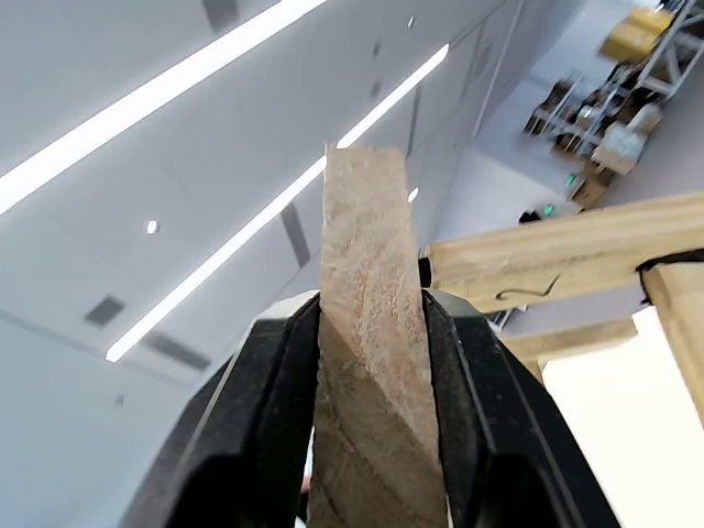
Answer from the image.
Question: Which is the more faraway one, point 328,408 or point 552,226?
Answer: point 552,226

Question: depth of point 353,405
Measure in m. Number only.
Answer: 0.081

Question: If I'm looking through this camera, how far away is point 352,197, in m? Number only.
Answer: 0.117

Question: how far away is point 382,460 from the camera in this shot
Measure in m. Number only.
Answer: 0.076

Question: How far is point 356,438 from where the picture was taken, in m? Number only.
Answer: 0.078

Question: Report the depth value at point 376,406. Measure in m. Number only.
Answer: 0.081

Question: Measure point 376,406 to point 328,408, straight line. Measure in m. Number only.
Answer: 0.012

